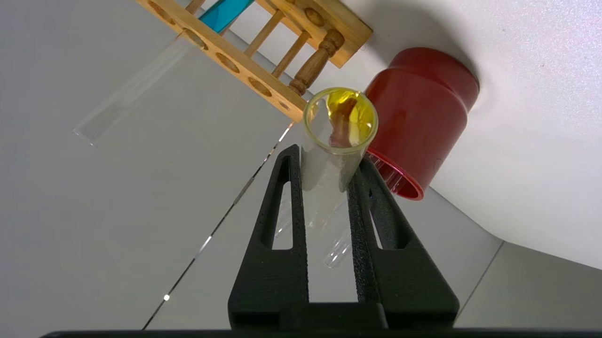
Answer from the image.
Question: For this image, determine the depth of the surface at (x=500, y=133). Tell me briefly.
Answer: Around 249 mm.

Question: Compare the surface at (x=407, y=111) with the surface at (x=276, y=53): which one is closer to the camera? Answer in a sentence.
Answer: The surface at (x=407, y=111) is in front.

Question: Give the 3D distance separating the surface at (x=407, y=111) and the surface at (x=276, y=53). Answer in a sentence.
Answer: It's about 244 mm.

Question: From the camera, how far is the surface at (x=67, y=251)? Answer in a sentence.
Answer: The surface at (x=67, y=251) sits about 398 mm away.

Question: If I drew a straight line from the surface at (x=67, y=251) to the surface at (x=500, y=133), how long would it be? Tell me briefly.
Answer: roughly 515 mm

